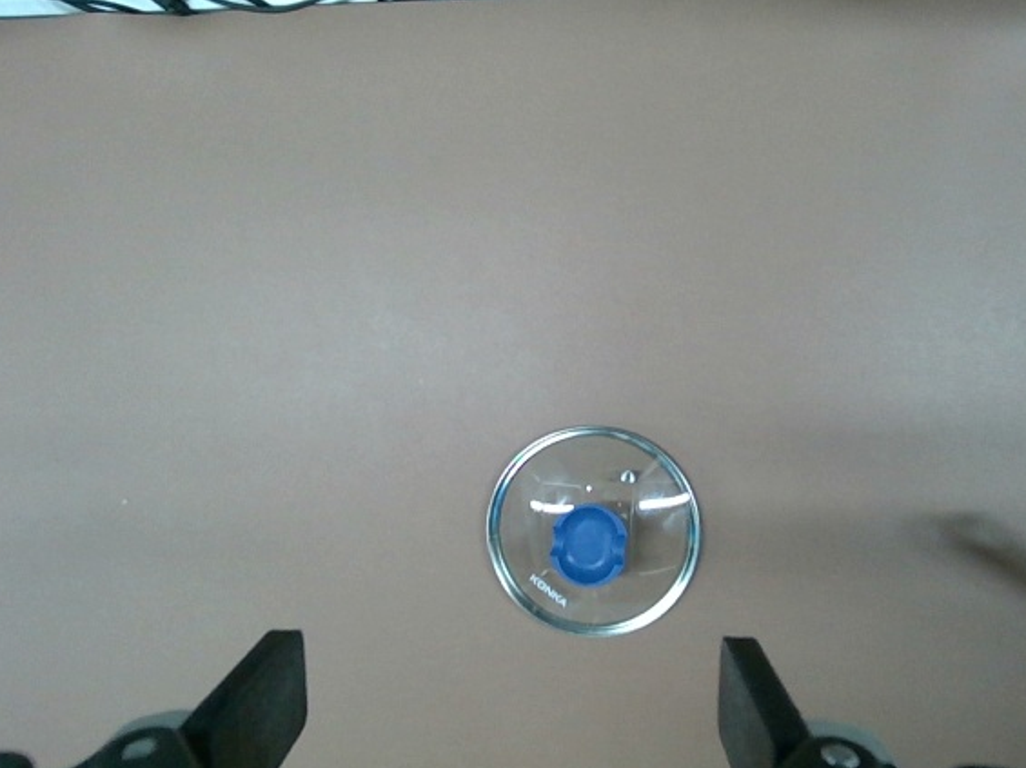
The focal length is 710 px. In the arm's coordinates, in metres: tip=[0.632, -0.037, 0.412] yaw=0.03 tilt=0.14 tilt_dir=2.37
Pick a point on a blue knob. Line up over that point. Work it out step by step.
Blue knob: pixel (591, 538)
Going straight down, the gripper lands at: (595, 492)
Error right in the picture: about -0.001 m
Error up in the picture: about -0.029 m
Picture right, in the arm's axes = (cos(yaw), sin(yaw)) = (cos(0.03), sin(0.03)) = (1.000, 0.030)
Picture up, in the arm's axes = (-sin(yaw), cos(yaw)) = (-0.030, 1.000)
Move = error right * picture right + error up * picture up = -0.001 * (1.000, 0.030) + (-0.029) * (-0.030, 1.000) = (0.000, -0.029) m
New position = tip + move = (0.632, -0.037) + (0.000, -0.029) = (0.632, -0.066) m
Distance to move = sqrt(0.000^2 + (-0.029)^2) = 0.029 m
Lined up before moving (within 0.02 m)? 0.029 >= 0.02, so no
